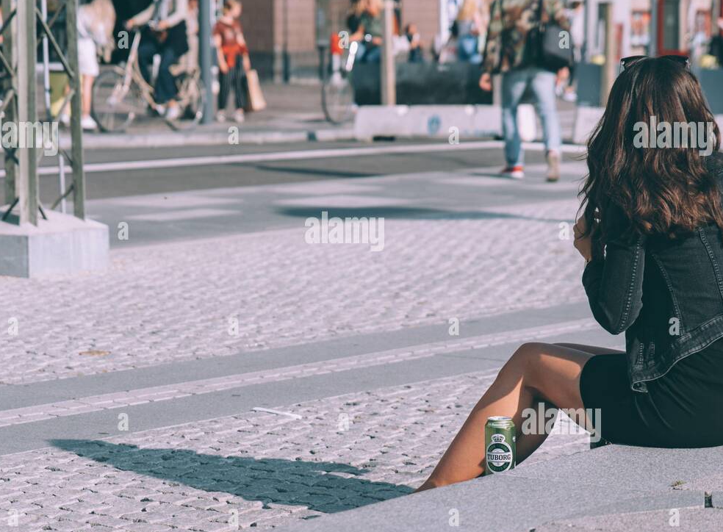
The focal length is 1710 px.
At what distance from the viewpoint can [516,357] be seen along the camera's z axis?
15.8 ft

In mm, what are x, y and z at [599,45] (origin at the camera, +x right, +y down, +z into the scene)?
(6315, -5848, 45345)

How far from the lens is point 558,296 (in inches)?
373

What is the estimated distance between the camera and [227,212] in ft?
43.9

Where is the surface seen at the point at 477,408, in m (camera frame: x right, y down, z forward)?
(0.33, 0.40, 4.79)

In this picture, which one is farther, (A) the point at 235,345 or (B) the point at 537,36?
(B) the point at 537,36

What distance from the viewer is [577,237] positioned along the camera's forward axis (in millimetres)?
4596

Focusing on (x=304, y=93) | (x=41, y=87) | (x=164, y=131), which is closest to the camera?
(x=164, y=131)

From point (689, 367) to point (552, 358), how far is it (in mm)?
399

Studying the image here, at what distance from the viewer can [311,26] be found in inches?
1406

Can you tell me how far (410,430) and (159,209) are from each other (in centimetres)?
758

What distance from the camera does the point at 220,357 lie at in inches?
300

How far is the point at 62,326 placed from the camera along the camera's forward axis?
833cm

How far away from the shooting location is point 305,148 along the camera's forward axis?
20.1 m

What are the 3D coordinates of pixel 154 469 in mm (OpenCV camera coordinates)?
(-681, 668, 5619)

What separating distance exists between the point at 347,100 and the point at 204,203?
9.96 m

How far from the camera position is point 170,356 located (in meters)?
7.64

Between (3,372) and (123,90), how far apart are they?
1415 centimetres

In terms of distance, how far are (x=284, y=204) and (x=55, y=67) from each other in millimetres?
2979

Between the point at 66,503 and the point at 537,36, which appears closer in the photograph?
the point at 66,503

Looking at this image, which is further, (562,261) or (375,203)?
(375,203)

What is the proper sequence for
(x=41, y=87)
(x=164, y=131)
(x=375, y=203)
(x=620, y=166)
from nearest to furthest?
(x=620, y=166), (x=375, y=203), (x=164, y=131), (x=41, y=87)

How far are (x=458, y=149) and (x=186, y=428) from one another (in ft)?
45.2
